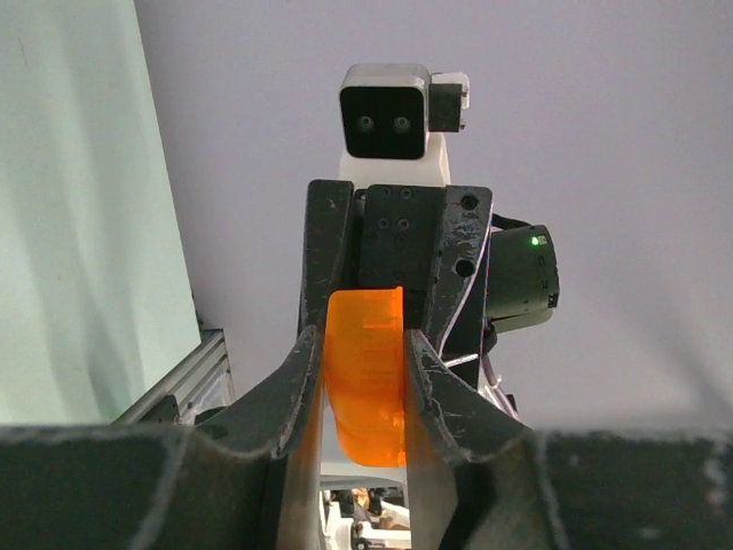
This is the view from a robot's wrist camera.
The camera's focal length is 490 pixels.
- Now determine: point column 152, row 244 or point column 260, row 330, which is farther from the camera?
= point column 260, row 330
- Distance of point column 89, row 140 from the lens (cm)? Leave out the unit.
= 55.8
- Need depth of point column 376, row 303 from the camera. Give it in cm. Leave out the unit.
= 14.9
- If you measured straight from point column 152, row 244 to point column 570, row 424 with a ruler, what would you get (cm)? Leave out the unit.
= 74.9
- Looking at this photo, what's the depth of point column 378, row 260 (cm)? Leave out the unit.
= 23.8
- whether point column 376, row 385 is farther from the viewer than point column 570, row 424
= No
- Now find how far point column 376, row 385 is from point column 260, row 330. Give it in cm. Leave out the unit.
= 75.4
